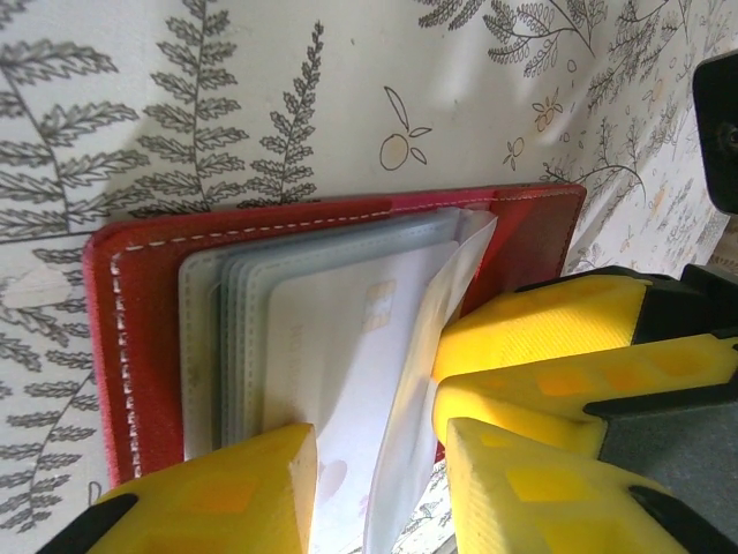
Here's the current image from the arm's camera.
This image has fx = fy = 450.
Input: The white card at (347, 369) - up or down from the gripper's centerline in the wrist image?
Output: up
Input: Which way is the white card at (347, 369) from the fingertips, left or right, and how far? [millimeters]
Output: left 7
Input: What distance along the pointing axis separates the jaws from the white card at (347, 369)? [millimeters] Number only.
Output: 9
